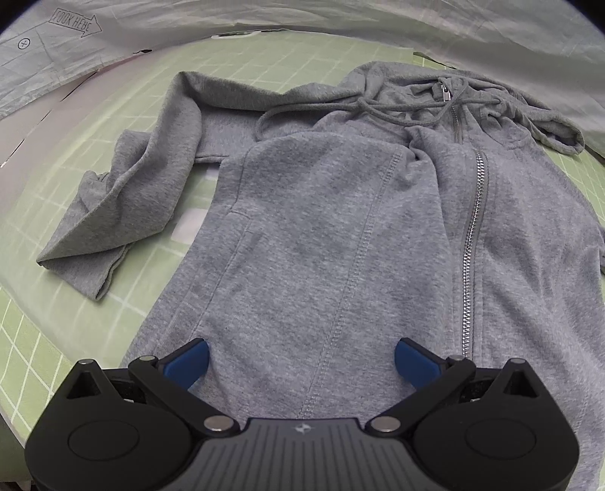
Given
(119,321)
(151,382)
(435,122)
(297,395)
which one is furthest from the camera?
(435,122)

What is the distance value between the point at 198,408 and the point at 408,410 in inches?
2.17

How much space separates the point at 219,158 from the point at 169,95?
8.2 cm

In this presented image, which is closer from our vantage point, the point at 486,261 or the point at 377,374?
the point at 377,374

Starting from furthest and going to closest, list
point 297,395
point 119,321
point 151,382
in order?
point 119,321 > point 297,395 > point 151,382

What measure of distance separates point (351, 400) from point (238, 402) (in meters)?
0.056

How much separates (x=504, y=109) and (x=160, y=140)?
14.50 inches

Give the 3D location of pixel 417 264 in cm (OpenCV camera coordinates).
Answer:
(6.4, -0.4, 14.4)

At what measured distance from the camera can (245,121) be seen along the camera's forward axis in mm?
231

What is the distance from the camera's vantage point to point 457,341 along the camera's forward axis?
0.460 feet

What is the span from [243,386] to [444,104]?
0.314 metres

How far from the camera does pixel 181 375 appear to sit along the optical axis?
0.101 meters

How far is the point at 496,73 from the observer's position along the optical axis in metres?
0.304

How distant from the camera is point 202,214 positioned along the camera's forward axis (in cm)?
19.0

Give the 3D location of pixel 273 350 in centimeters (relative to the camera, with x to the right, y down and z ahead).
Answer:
(-1.3, 4.0, 13.7)

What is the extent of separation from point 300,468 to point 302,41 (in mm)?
506

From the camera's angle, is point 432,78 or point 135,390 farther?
point 432,78

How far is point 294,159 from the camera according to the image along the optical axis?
0.542 ft

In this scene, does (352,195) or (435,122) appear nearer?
(352,195)

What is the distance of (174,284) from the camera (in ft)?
0.491

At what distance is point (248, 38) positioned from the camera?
359 mm

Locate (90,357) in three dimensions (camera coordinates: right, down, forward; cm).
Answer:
(-14.2, 5.8, 14.5)

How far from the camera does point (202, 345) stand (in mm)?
128
